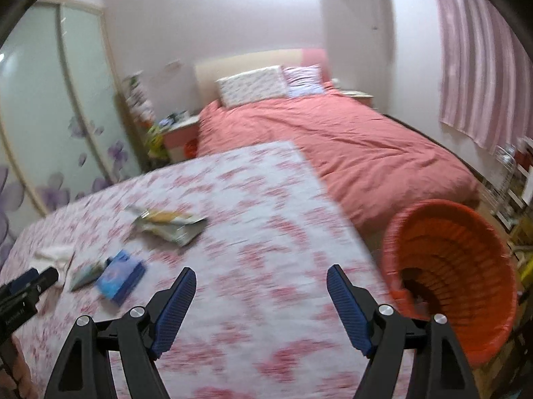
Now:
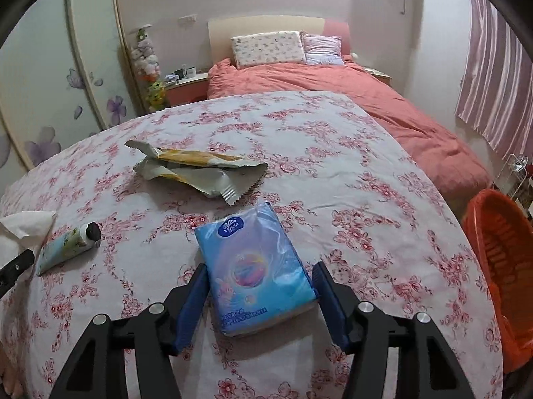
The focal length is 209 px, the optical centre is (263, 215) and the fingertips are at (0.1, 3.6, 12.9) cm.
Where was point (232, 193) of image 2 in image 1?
[184, 239]
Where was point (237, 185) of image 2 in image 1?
[188, 234]
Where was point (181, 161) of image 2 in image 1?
[157, 220]
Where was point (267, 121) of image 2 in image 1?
[219, 181]
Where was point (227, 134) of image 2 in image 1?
[190, 196]
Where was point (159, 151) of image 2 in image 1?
[146, 212]
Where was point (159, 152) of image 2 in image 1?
[146, 213]
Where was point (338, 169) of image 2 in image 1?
[255, 216]
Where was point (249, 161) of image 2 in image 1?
[197, 218]
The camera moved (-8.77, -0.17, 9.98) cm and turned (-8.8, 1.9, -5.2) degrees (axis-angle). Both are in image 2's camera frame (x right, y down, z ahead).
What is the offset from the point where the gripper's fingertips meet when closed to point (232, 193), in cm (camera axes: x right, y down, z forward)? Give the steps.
Same point in image 1: (184, 239)
Lens distortion: too large to triangulate
Depth by eye: about 15.4 cm
Right of the camera = (x - centre x) * depth / focal length = (232 - 263) * 15.4 / 209 = -2.3 cm
Down from the camera = (y - centre y) * depth / focal length = (193 - 215) * 15.4 / 209 = -1.6 cm
Offset = (right, down, depth) - fingertips = (-2.3, -1.6, 15.4) - (0.1, 3.6, 12.9) = (-2.4, -5.2, 2.5) cm
Is that point where the fingertips would close? no
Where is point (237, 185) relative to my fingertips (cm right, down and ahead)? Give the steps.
Same point in image 1: (188, 234)
Lens distortion: too large to triangulate
Depth by eye: about 15.7 cm
Right of the camera = (x - centre x) * depth / focal length = (237 - 263) * 15.7 / 209 = -2.0 cm
Down from the camera = (y - centre y) * depth / focal length = (185 - 215) * 15.7 / 209 = -2.3 cm
Offset = (right, down, depth) - fingertips = (-2.0, -2.3, 15.7) - (0.1, 3.6, 12.9) = (-2.1, -5.9, 2.8) cm
Is that point where the fingertips would close? no
